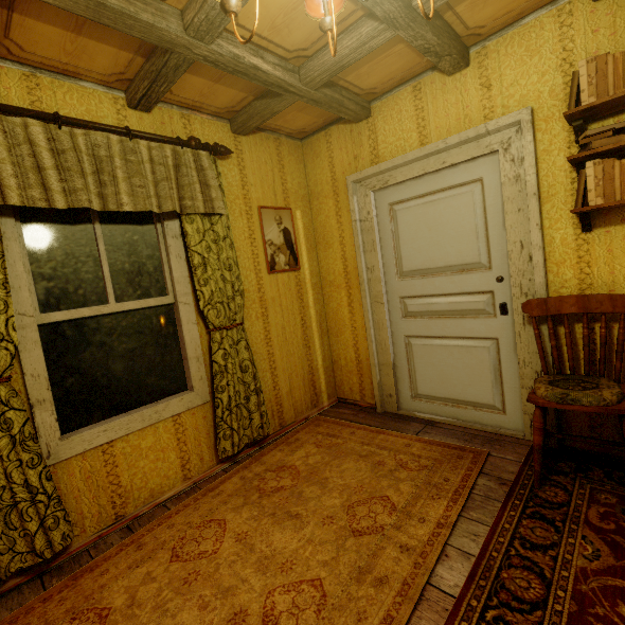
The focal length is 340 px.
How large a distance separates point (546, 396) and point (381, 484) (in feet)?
3.81

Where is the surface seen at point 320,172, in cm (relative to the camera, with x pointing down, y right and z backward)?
(-146, 8, -348)

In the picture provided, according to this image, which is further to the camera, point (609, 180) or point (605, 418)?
point (605, 418)

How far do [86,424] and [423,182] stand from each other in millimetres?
3075

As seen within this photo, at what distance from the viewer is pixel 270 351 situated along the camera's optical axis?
3.22 meters

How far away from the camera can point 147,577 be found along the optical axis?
1.84m

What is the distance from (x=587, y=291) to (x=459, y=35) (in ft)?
6.26

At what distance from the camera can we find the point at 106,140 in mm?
2100

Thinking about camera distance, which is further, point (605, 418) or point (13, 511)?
point (605, 418)

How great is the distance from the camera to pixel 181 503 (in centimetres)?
242

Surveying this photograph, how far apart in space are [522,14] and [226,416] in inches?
136

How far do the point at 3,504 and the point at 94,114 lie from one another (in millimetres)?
2344

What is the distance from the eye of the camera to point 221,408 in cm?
272

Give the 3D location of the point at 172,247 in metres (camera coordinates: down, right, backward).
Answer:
(-0.49, -1.06, -2.55)

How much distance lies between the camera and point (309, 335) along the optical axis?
3601 millimetres

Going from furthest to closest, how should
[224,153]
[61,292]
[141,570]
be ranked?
[224,153]
[61,292]
[141,570]

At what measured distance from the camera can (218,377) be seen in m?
2.70

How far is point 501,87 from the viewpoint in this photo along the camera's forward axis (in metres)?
2.29

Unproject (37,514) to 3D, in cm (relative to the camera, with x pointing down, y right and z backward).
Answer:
(109, -149, -188)

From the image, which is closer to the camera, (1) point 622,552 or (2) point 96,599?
(1) point 622,552

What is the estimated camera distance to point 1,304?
5.89 feet

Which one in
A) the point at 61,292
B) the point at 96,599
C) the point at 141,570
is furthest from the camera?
the point at 61,292

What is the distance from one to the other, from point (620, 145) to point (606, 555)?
2.02 m
